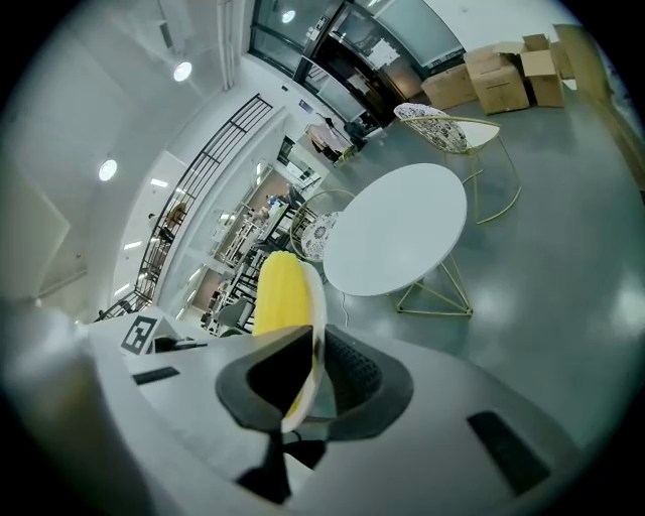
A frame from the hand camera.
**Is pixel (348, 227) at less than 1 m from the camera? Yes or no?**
Yes

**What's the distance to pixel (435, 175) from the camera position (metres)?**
The depth of pixel (435, 175) is 0.345 m.

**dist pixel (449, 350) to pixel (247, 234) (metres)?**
The actual distance between pixel (449, 350) and pixel (247, 234) is close to 4.981 m.

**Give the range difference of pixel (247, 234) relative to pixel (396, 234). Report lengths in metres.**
Along the depth axis, pixel (247, 234) lies beyond pixel (396, 234) by 4.069 m.

